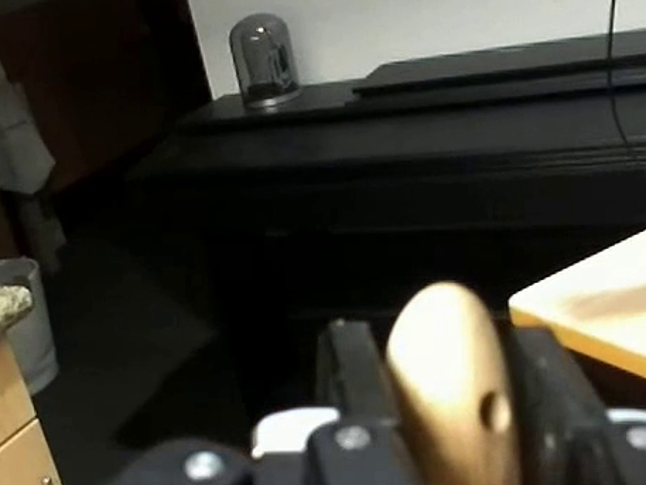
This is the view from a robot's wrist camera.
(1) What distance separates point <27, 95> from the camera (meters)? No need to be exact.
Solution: I'd estimate 3.61 meters.
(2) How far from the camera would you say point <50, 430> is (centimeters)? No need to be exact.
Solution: Roughly 255 centimeters.
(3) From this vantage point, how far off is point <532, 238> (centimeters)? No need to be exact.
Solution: Around 180 centimeters.
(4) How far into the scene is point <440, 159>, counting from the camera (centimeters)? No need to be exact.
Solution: 164 centimeters from the camera.
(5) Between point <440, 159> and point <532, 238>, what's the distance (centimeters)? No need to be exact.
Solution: Close to 26 centimeters.
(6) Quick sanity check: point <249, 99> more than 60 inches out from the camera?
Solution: Yes.
